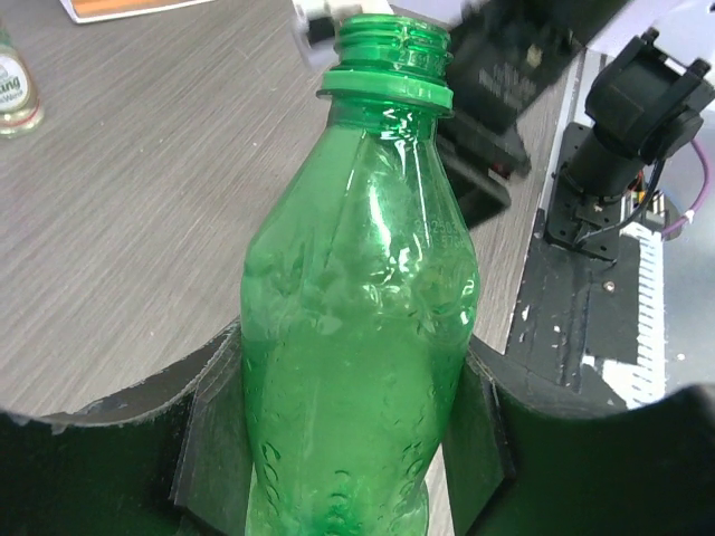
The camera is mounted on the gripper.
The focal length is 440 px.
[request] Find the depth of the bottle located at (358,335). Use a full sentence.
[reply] The distance from the camera to the bottle located at (358,335) is 4 inches.
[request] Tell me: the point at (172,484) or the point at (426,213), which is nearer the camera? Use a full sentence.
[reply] Measured from the camera, the closer of the point at (172,484) and the point at (426,213) is the point at (172,484).
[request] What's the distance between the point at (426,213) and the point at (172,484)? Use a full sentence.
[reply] The segment joining the point at (426,213) and the point at (172,484) has a length of 3 inches.
